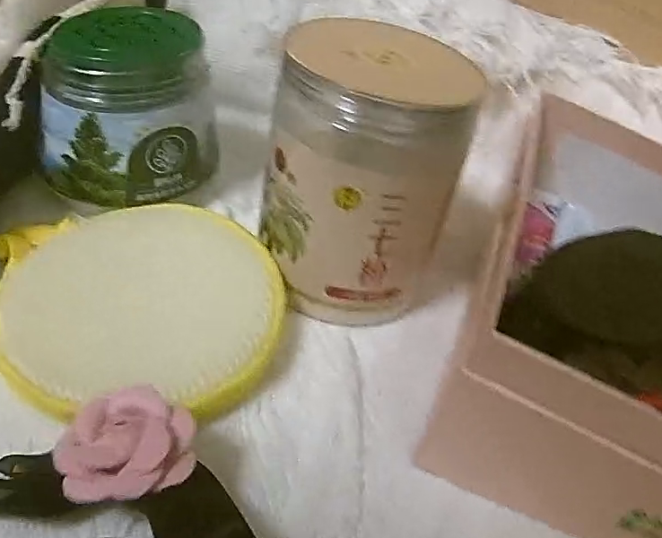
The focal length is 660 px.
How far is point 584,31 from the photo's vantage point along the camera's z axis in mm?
362

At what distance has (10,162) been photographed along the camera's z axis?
253 mm

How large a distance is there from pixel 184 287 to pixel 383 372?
0.267ft

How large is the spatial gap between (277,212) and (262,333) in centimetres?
4.6

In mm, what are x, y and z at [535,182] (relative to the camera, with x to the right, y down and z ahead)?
(110, -49, 350)

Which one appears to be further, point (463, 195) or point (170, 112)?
point (463, 195)

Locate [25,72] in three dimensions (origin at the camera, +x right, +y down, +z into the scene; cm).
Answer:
(-12.2, -8.7, 25.2)

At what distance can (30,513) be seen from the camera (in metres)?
0.178

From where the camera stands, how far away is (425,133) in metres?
0.215

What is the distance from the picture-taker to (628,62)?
0.359 meters

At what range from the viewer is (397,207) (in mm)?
231

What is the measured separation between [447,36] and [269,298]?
0.192 metres

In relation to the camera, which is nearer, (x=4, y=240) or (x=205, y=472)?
(x=205, y=472)

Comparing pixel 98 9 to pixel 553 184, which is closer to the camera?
pixel 98 9

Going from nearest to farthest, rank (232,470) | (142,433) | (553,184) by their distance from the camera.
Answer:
1. (142,433)
2. (232,470)
3. (553,184)

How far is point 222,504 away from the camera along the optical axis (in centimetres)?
18.4

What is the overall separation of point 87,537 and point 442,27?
30.3 cm

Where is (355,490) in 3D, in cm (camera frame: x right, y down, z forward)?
(0.9, 7.2, 21.4)

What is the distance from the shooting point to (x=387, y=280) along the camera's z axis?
0.254m

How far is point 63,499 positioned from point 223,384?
0.215 feet

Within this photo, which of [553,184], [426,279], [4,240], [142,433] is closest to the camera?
[142,433]

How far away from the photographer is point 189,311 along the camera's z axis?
0.234m

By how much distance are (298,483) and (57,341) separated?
0.095 m
